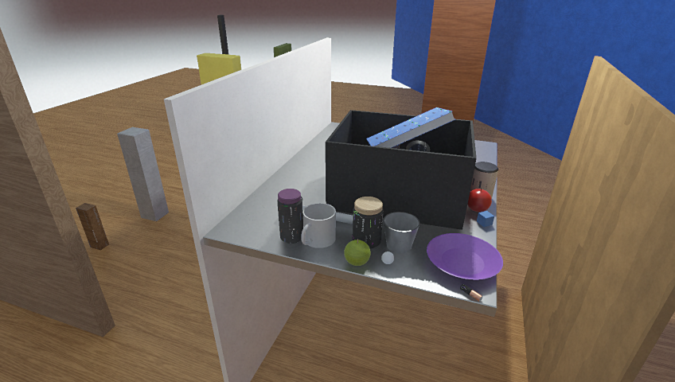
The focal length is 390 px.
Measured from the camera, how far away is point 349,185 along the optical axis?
112.3 centimetres

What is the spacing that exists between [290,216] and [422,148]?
48.8 cm

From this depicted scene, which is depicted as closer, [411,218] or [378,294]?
[411,218]

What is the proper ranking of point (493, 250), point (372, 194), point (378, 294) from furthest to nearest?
1. point (378, 294)
2. point (372, 194)
3. point (493, 250)

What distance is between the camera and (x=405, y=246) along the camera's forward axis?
0.986 metres

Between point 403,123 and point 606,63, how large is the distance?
2.395 feet

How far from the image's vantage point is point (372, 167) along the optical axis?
3.534ft

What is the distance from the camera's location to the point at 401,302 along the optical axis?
74.23 inches

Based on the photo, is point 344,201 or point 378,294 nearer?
point 344,201

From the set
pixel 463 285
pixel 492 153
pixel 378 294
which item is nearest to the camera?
pixel 463 285

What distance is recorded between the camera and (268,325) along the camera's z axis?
1.594 metres

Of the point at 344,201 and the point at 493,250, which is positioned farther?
the point at 344,201

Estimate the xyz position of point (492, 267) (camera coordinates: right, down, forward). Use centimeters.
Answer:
(37.2, 18.3, 93.8)

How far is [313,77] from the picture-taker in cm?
159.6

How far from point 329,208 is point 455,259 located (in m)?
0.349

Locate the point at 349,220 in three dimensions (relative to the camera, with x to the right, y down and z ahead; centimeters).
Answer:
(3.5, 8.4, 110.3)

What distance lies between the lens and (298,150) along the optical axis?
1576 millimetres

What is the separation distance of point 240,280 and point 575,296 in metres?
1.047

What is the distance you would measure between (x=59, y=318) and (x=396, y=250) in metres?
1.650

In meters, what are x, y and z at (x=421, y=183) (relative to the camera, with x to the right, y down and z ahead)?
(0.228, -0.021, 1.061)

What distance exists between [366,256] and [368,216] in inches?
3.97

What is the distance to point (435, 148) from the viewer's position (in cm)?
130.8

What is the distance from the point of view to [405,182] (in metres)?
1.072
